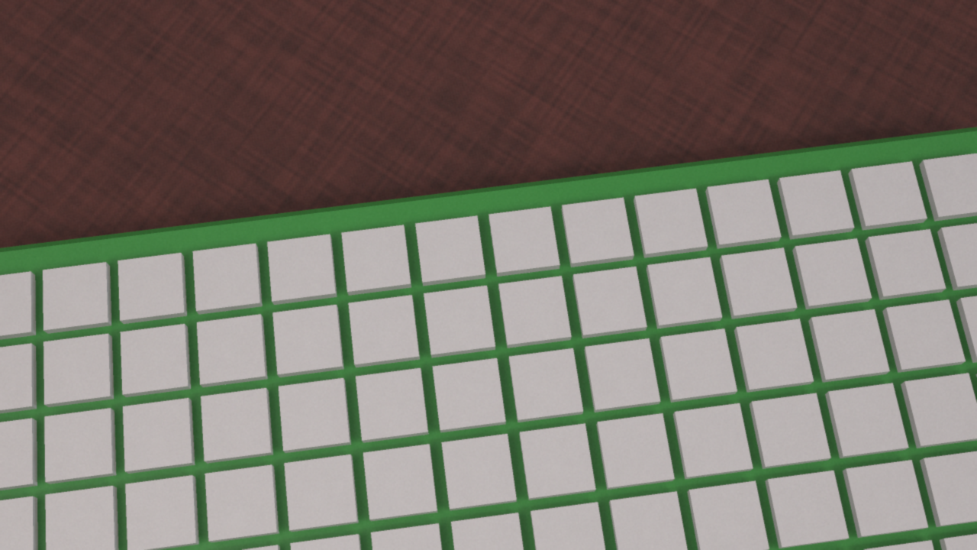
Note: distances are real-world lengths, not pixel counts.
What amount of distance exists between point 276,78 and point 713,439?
159 mm

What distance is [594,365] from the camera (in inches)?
11.53

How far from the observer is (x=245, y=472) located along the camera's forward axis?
28.5 centimetres

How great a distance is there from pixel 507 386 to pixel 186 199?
0.348ft

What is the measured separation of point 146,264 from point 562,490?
119 mm

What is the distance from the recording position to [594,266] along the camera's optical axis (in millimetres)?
304

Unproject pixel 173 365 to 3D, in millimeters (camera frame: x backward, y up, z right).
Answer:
(-294, -22, -78)

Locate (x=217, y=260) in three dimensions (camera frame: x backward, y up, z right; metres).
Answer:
(-0.302, 0.004, -0.069)

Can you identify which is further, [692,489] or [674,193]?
[674,193]

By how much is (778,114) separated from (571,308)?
88 millimetres

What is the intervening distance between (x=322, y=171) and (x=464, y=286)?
5.8 centimetres

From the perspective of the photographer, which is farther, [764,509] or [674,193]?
[674,193]

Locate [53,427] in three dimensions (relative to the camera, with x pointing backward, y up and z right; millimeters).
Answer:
(-289, -37, -105)

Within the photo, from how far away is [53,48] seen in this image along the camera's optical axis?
34.4 cm

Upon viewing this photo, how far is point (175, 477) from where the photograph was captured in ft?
0.934

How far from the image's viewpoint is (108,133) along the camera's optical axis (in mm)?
335

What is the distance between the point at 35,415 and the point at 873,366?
0.206 metres

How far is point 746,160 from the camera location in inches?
12.35

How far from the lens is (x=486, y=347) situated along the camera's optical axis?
0.295m

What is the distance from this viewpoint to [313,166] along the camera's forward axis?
1.088ft
